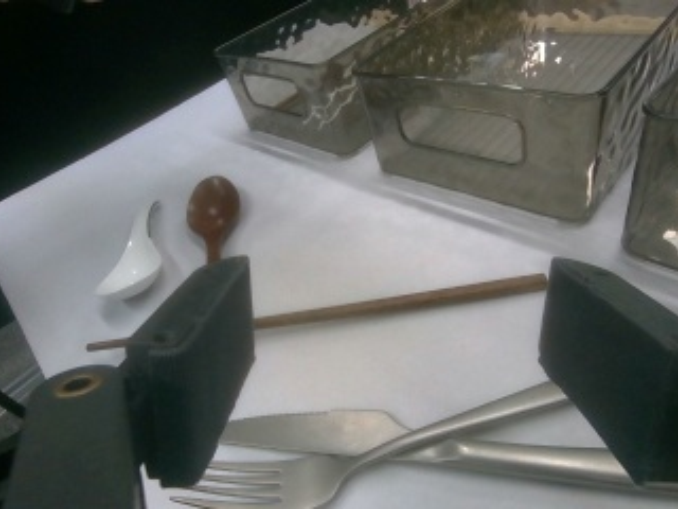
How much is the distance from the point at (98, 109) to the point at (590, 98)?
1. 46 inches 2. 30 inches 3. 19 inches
1
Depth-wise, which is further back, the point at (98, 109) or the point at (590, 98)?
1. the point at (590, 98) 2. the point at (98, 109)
2
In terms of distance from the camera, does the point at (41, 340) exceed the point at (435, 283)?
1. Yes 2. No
1
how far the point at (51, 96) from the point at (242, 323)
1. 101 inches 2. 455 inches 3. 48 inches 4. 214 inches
3
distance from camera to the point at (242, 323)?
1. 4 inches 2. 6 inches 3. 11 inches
1
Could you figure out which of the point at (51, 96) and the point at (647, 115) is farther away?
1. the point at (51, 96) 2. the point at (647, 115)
1
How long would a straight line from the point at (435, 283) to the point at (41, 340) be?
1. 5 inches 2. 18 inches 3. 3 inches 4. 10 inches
4
